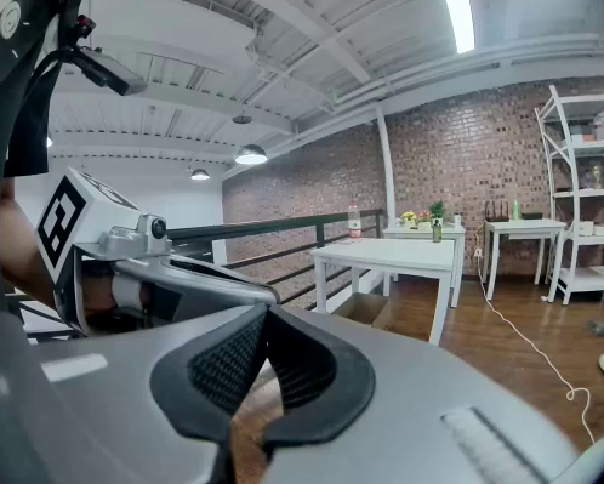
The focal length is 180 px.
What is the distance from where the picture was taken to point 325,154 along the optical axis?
3119 mm

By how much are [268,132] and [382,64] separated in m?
2.775

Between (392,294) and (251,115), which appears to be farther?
(251,115)

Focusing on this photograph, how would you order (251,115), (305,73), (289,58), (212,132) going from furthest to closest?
(212,132)
(251,115)
(305,73)
(289,58)

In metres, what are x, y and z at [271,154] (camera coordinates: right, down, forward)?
(-0.690, -2.059, 3.982)

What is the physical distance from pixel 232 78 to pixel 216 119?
1233mm

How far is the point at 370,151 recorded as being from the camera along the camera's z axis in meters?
2.603

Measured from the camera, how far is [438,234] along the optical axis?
43.43 inches

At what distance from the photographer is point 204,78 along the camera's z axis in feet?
5.406

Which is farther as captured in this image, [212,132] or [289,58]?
[212,132]

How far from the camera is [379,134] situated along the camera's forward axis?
244.9 centimetres

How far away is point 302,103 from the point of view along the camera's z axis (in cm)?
274.8

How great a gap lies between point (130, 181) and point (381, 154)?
19.743 ft

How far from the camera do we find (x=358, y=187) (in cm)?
286.5

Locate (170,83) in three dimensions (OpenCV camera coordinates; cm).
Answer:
(-171.0, -213.4, 152.0)

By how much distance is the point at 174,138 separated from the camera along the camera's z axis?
10.155 feet

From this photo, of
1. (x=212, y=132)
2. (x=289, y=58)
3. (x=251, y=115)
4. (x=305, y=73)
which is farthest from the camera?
(x=212, y=132)

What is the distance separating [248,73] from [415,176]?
2.665 meters

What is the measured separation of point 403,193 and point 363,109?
1.368 m

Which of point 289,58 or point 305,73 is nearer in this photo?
point 289,58

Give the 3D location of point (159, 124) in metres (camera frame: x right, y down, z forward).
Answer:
(-2.682, -2.229, 2.417)

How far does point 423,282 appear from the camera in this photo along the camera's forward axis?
228.3 cm

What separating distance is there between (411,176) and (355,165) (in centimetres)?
88.1
